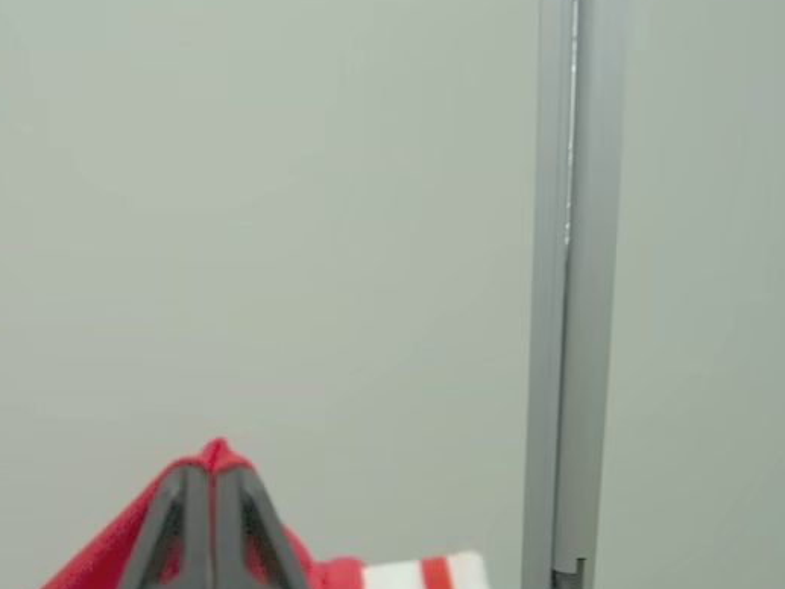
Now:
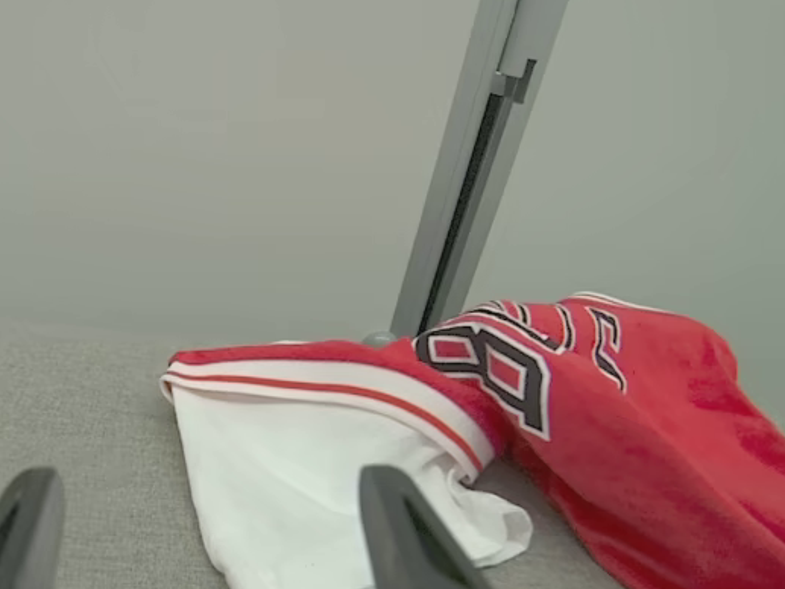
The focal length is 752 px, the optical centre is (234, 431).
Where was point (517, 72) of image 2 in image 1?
[570, 569]
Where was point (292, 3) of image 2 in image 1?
[366, 548]
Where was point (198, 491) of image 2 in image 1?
out of view
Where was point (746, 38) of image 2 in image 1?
[766, 496]
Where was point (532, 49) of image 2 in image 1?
[578, 547]
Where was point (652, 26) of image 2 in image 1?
[681, 504]
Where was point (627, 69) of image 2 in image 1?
[670, 539]
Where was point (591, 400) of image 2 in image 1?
out of view
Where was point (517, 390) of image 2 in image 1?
out of view
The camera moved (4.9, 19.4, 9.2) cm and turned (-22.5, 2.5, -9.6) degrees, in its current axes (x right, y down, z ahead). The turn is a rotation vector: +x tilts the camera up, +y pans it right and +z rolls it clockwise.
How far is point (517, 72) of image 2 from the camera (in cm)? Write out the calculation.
Match in image 1: (570, 569)
Lens distortion: small
With the camera's turn undone = (570, 569) rotated by (22.5, -2.5, 9.6) degrees = (526, 322)
Disparity in y = 322 - 72 = 250 px
Pixels from centre = 322 - 431 = -109 px
Depth = (focal length * move down - pixels from centre * move ahead) / disparity = (752 * 19.4 - (-109) * 9.2) / 250 = (14588.8 - (-1002.8)) / 250 = 15591.6 / 250 = 62.4 cm
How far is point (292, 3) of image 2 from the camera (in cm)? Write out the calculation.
Match in image 1: (366, 548)
Lens distortion: small
With the camera's turn undone = (366, 548) rotated by (22.5, -2.5, 9.6) degrees = (337, 268)
Disparity in y = 268 - 3 = 265 px
Pixels from centre = 268 - 431 = -163 px
Depth = (focal length * move down - pixels from centre * move ahead) / disparity = (752 * 19.4 - (-163) * 9.2) / 265 = (14588.8 - (-1499.6)) / 265 = 16088.4 / 265 = 60.7 cm
